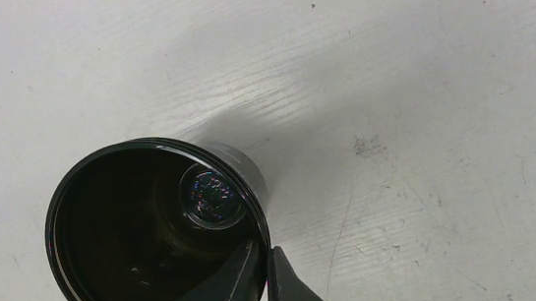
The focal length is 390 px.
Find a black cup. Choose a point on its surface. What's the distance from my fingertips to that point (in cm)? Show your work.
Where the fingertips would meet: pixel (262, 252), depth ≈ 14.9 cm
Black cup: pixel (147, 217), depth ≈ 20.1 cm
Ahead = object depth - fingertip depth = 20.1 - 14.9 = 5.2 cm
Right of the fingertips ≈ -6.2 cm
Down from the fingertips ≈ -1.2 cm
Straight-line distance = √(ahead² + right² + down²) = √(5.2² + (-6.2)² + (-1.2)²) = 8.2 cm
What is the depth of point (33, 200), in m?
0.264
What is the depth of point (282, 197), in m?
0.245
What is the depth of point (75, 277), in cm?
16.3
